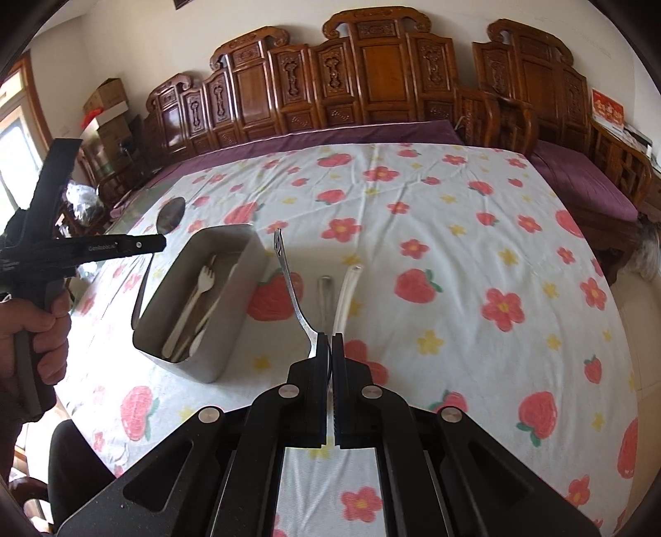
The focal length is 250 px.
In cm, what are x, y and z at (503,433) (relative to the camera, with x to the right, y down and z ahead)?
(15.4, 13.7, 15.3)

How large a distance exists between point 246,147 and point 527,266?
1330mm

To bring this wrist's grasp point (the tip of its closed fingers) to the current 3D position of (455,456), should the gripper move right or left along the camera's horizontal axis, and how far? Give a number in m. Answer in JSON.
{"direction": "right", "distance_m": 0.032}

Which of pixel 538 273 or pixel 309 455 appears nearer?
pixel 309 455

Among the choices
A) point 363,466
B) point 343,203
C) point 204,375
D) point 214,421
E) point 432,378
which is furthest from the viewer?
point 343,203

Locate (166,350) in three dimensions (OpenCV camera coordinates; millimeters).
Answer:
(-211, 92, 272)

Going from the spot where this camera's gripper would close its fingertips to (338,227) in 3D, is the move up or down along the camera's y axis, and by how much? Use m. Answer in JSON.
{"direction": "up", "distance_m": 0.112}

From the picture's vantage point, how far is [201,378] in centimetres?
23.2

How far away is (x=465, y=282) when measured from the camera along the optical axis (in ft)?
0.88

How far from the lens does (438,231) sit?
0.33 metres

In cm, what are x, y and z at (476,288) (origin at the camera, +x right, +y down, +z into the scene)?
(16.9, 1.1, 25.7)

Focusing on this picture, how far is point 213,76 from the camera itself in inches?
41.03

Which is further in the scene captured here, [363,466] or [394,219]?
[394,219]

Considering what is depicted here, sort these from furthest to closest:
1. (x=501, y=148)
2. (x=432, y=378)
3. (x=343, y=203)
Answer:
(x=501, y=148), (x=343, y=203), (x=432, y=378)

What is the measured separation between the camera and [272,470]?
0.05m

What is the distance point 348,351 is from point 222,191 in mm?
510

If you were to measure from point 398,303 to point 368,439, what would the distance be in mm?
214

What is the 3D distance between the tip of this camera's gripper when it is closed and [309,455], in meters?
0.13

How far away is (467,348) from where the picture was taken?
21.7 centimetres

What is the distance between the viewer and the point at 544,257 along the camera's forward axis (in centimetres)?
25.9

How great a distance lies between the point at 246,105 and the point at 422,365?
1505 millimetres

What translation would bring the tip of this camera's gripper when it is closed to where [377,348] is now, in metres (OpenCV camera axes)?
(0.046, 0.032, 0.110)

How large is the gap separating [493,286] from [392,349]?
14.4cm

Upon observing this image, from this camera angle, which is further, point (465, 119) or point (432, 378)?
point (465, 119)

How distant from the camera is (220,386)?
9.42 inches

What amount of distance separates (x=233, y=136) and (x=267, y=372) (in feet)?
4.87

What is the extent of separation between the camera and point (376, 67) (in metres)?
0.87
